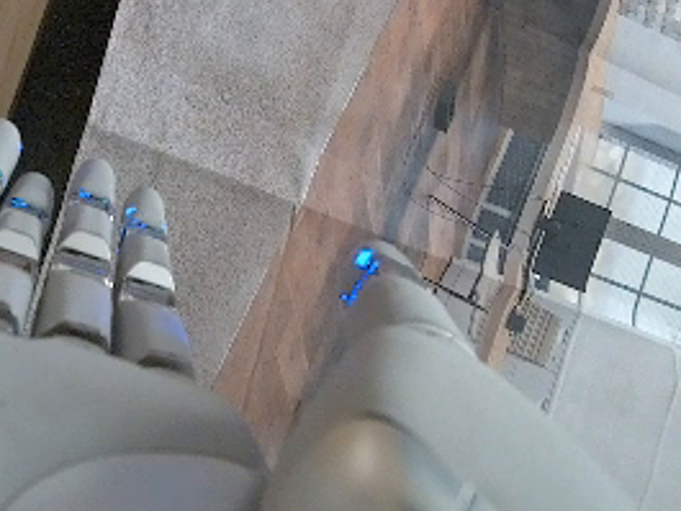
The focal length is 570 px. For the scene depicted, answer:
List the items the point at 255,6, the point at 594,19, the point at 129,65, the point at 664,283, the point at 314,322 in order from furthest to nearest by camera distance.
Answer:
the point at 664,283 → the point at 594,19 → the point at 314,322 → the point at 255,6 → the point at 129,65

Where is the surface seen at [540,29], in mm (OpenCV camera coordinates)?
(174, -196, 582)

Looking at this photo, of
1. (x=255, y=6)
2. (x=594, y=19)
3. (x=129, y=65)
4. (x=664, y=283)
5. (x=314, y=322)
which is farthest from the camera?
(x=664, y=283)

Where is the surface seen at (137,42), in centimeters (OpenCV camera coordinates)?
(-16.7, -16.4, 43.7)

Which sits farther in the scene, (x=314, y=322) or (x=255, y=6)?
(x=314, y=322)

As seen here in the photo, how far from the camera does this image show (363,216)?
0.527m

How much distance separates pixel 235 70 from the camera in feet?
1.548

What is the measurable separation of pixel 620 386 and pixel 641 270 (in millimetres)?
103

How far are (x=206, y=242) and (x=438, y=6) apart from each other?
0.287 m

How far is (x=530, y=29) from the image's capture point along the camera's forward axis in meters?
0.577

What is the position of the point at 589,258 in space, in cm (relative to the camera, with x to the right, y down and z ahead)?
(21.8, -0.2, 61.8)

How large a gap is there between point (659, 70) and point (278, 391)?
45.8 centimetres

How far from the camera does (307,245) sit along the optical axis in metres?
0.509

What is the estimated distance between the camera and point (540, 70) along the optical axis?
58.5 cm

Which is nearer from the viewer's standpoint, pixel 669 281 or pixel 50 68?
pixel 50 68

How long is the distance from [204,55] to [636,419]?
51.4 centimetres

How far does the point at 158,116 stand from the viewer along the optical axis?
448 mm

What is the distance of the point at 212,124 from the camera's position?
0.467 m

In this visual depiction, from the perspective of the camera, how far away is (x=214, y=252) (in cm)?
47.7

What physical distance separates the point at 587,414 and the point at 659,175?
8.65 inches

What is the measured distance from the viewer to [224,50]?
0.467 metres

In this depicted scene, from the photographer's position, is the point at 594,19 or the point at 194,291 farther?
the point at 594,19

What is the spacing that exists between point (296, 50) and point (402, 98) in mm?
104
